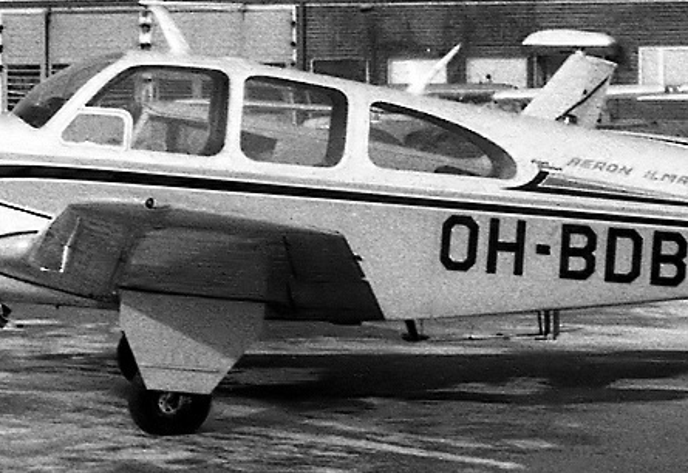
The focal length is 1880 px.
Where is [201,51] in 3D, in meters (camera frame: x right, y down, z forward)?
(-2.94, -3.82, 38.80)

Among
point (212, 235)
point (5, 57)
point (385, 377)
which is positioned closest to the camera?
point (212, 235)

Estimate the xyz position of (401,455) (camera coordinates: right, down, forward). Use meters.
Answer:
(0.28, 1.05, 9.10)

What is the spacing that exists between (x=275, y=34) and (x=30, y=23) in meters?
5.42

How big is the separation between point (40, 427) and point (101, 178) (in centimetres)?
134

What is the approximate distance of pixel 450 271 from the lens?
1033cm

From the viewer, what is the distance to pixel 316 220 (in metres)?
10.1

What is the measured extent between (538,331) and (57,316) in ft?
12.3

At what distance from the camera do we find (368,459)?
8997 millimetres

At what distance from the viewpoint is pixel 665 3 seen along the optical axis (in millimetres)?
41481

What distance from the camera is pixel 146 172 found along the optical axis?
32.7 ft

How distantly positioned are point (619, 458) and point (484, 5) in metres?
33.2

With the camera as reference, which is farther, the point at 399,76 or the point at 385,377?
the point at 399,76

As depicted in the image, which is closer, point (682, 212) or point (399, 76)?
point (682, 212)

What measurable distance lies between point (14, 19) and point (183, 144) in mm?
31921

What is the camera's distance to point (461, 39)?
136 feet

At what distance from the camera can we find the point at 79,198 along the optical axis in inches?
392

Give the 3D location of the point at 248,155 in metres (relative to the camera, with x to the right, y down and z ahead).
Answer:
(-0.51, -0.44, 10.07)

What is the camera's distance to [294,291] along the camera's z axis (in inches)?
390

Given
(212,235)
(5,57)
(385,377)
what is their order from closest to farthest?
(212,235) → (385,377) → (5,57)

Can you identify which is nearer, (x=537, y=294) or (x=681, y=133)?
(x=537, y=294)

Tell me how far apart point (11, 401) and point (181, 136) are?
6.07 ft

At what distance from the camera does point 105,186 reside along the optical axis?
9.95 m
